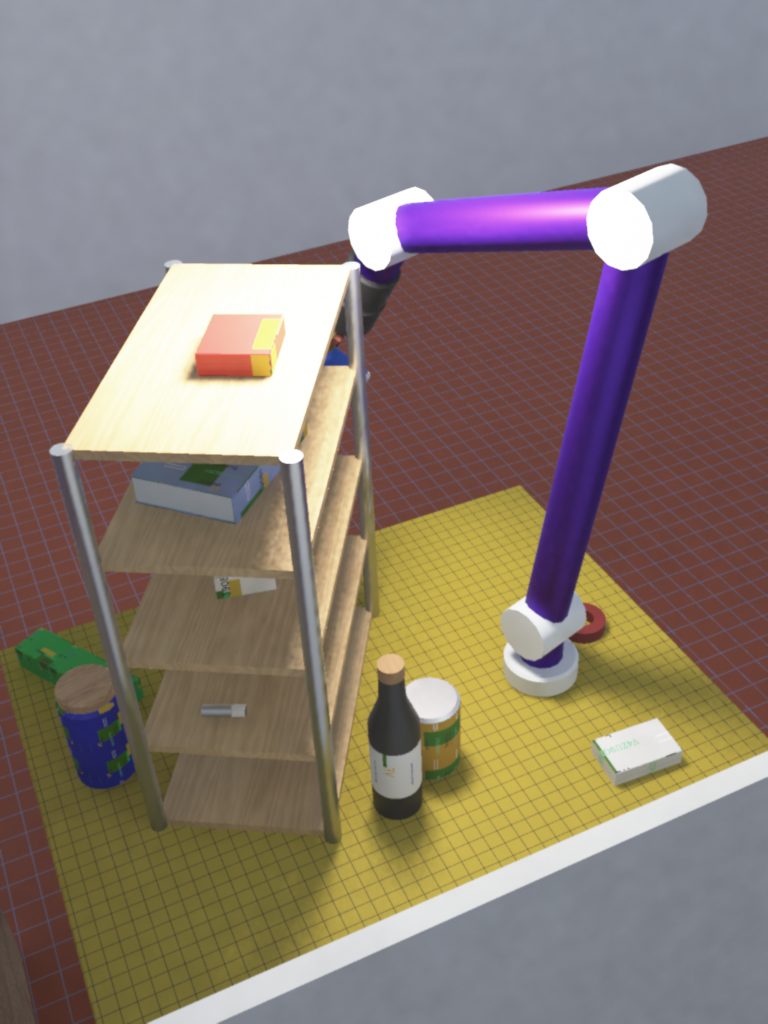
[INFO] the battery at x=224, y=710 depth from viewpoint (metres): 1.26
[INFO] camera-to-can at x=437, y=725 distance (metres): 1.30
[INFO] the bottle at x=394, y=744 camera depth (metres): 1.24
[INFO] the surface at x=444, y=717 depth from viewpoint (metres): 1.30
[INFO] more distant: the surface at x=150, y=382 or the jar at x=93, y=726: jar at x=93, y=726
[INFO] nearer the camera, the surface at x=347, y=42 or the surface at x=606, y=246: surface at x=606, y=246
